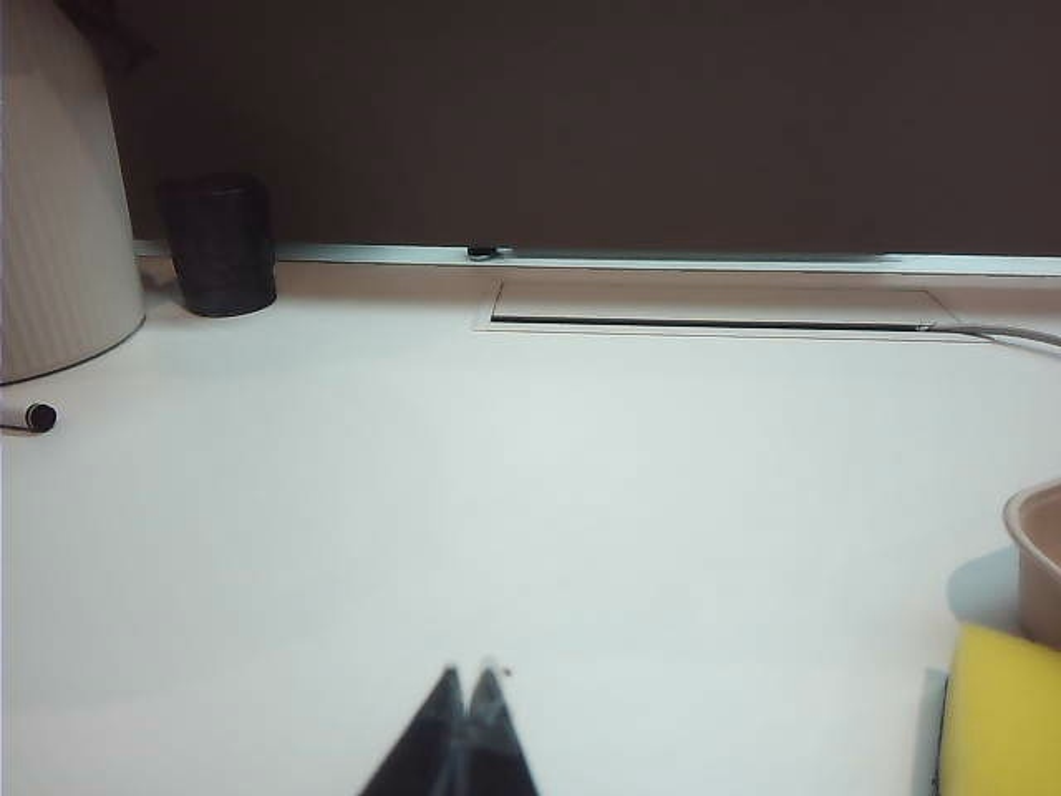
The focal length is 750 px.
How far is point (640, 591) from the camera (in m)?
0.328
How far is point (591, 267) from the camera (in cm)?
69.4
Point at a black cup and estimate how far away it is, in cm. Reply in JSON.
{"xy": [224, 244], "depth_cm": 56.9}
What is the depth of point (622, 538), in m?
0.359
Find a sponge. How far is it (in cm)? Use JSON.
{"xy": [1007, 718], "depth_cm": 24.2}
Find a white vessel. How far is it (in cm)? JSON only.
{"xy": [58, 189], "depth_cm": 46.6}
